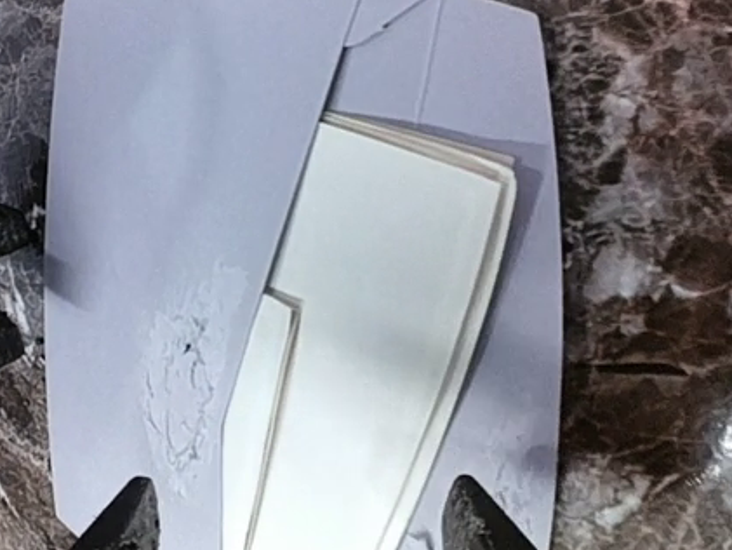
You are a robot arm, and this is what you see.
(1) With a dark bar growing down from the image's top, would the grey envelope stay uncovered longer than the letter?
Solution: no
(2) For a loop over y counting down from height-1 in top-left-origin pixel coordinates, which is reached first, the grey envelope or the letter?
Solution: the letter
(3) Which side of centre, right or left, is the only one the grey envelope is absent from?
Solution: right
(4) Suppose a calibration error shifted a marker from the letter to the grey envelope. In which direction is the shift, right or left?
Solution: left
